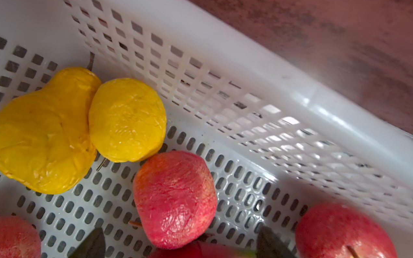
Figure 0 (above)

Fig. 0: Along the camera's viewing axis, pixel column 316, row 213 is 0.175 m out.
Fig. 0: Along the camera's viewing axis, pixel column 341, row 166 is 0.134 m out.
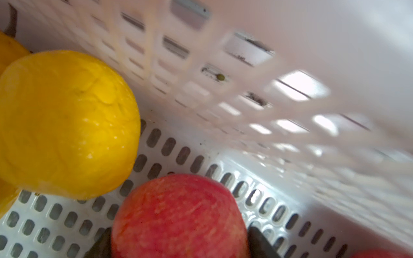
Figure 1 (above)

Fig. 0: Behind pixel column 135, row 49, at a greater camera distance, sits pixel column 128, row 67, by 0.031 m.
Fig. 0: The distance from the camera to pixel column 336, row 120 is 0.100 m.
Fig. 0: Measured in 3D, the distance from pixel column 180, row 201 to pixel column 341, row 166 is 0.092 m.
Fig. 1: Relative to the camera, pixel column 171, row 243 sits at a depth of 0.074 m.
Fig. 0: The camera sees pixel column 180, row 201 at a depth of 0.132 m.
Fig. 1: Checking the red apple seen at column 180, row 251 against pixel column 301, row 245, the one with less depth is the red apple seen at column 180, row 251.
